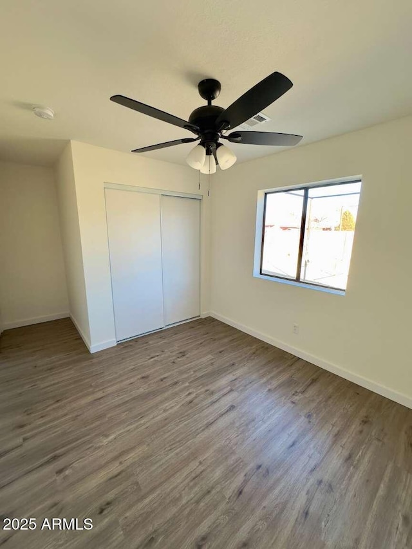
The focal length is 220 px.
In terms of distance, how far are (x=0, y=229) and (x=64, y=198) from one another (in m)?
1.21

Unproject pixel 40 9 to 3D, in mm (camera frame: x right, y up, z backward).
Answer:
(-740, 1181, -984)

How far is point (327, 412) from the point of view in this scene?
1.98 meters

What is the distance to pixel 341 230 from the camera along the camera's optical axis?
2.60m

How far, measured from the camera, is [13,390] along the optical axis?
7.27ft

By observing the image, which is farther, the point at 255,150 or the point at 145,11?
the point at 255,150

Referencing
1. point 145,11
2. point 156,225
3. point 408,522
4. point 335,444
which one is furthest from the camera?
point 156,225

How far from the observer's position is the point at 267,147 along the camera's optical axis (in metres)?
2.57

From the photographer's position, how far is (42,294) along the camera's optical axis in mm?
3834

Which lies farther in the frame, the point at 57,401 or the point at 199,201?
the point at 199,201

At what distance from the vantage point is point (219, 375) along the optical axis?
2.46 meters

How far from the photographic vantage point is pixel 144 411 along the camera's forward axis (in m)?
1.97

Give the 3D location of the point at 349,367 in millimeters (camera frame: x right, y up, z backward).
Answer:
(1556, -1014, -2395)

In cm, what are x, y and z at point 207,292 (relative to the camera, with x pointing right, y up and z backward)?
(3, -33, -406)

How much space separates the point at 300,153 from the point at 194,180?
5.24ft

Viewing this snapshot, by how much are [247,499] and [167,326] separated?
98.9 inches

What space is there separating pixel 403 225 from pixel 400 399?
5.30 feet

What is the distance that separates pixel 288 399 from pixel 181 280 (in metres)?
2.25

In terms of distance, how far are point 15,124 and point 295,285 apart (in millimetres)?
3354

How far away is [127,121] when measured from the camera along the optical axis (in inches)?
77.3

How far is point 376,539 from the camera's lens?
3.83 feet

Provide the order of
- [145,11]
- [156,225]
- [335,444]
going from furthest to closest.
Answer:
[156,225] > [335,444] > [145,11]

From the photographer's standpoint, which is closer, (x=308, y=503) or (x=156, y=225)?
(x=308, y=503)
